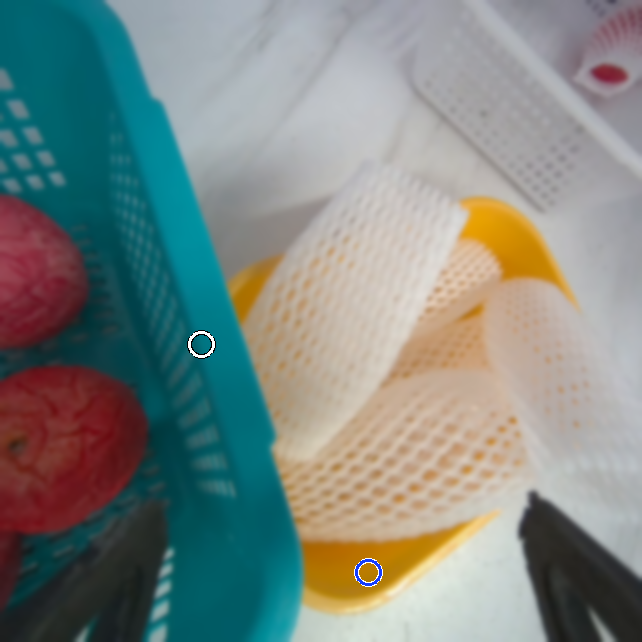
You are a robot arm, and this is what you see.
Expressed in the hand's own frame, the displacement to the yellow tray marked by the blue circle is 0.9 cm right, 9.3 cm down and 4.0 cm forward.
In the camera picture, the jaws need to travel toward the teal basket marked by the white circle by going up.
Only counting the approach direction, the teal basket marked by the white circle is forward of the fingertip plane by 5.0 cm.
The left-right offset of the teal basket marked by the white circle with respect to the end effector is 5.4 cm left.
